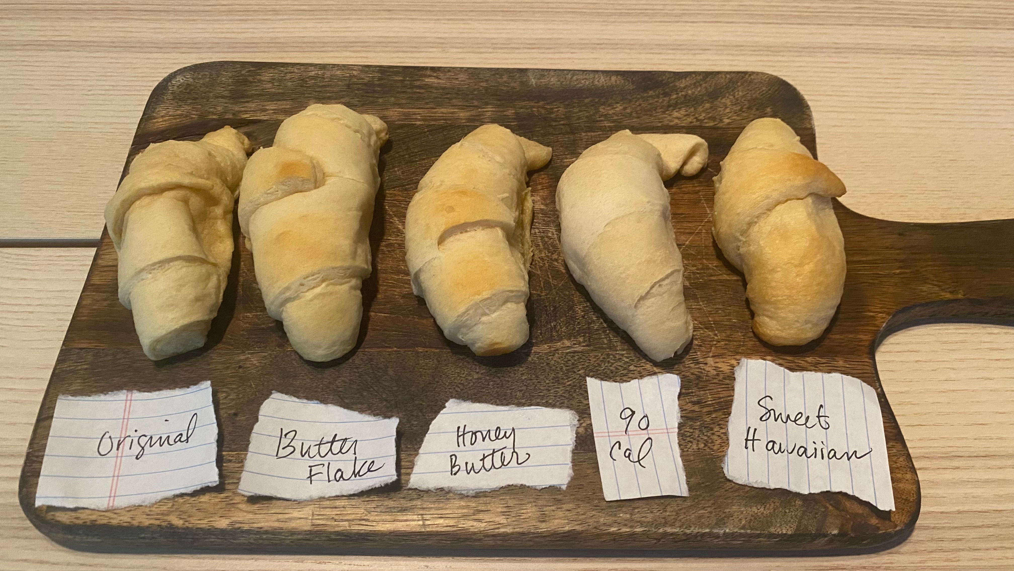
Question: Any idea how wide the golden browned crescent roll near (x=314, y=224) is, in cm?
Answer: about 5.0 centimetres

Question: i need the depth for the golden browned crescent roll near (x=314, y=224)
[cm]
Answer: about 25.8 centimetres

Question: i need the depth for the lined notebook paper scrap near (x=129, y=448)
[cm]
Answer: about 24.5 centimetres

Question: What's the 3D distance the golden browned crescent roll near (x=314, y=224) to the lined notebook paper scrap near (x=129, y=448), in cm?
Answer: about 10.2 centimetres

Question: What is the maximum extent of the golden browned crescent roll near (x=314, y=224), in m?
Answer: about 0.097 metres

